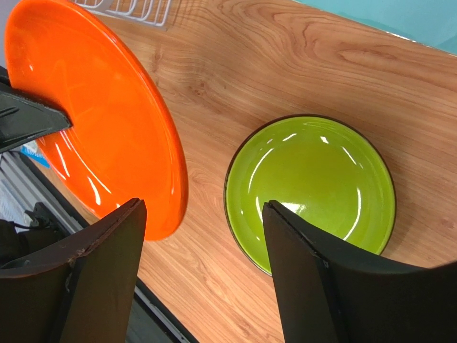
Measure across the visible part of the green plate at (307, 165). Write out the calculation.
Actual size ≈ 15.2 cm
Edge pixels: (224, 205), (389, 174)
Size in pixels = √((389 − 224)² + (205 − 174)²) = 168 px
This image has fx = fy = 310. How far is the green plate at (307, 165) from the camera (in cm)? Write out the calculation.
Distance = focal length × actual size / size in pixels = 310 × 15.2 / 168 = 28.0 cm
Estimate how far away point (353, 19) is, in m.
0.273
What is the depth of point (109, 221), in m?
0.112
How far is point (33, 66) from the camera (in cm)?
19.2
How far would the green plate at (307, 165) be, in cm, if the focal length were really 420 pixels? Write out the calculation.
Distance = focal length × actual size / size in pixels = 420 × 15.2 / 168 = 38.0 cm
